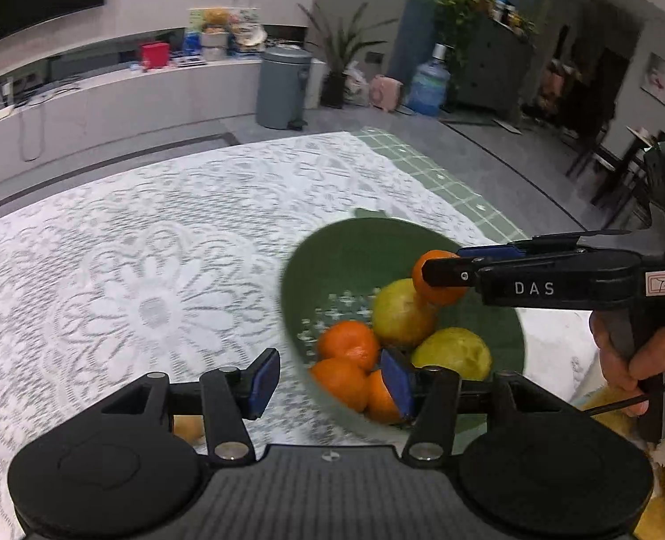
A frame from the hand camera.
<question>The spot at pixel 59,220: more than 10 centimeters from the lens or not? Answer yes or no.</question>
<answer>Yes.</answer>
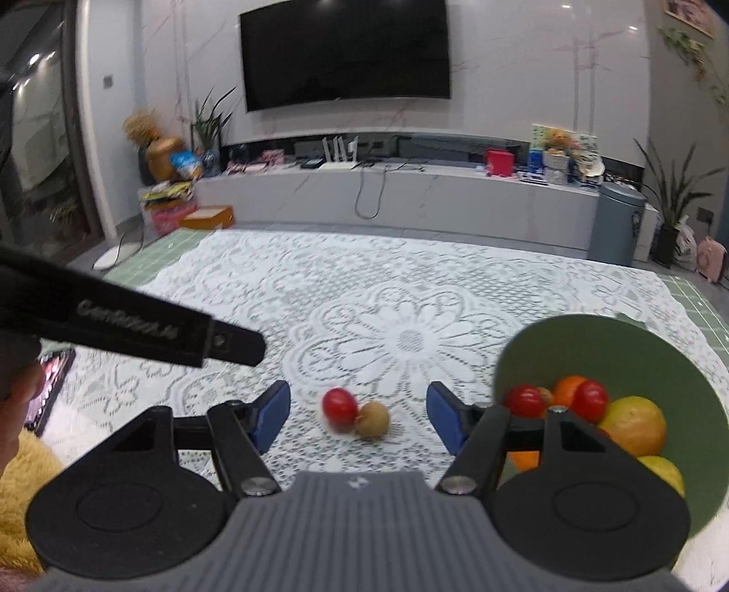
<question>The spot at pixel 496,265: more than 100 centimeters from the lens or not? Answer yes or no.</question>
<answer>No.</answer>
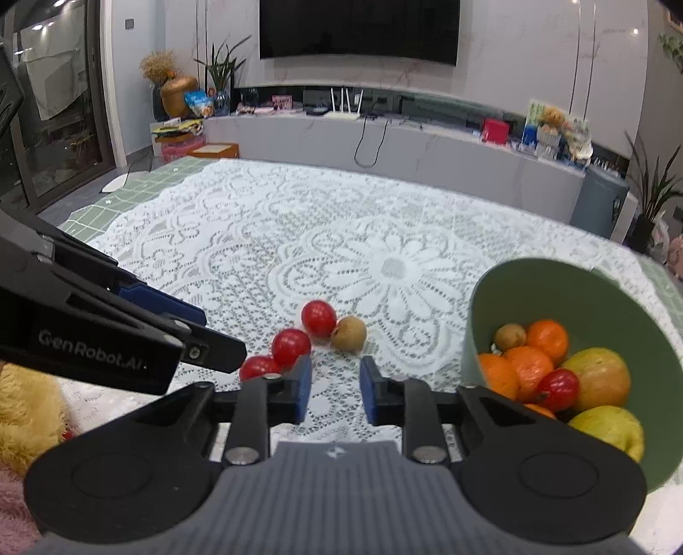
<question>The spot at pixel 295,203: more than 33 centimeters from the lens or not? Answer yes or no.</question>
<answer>Yes.</answer>
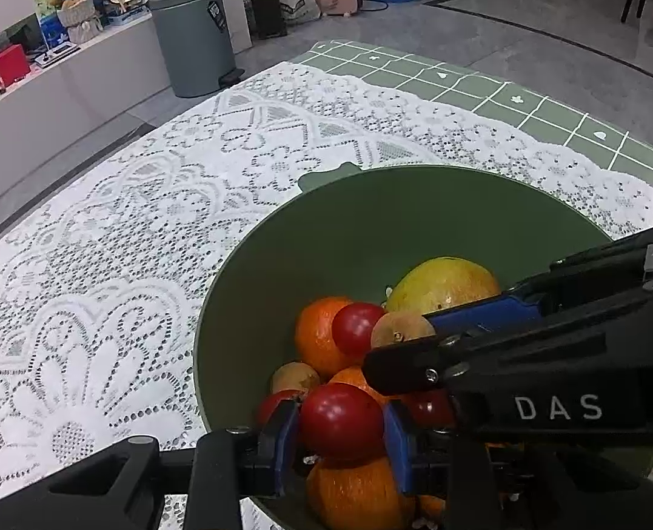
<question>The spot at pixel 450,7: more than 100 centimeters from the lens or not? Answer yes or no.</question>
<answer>Yes.</answer>
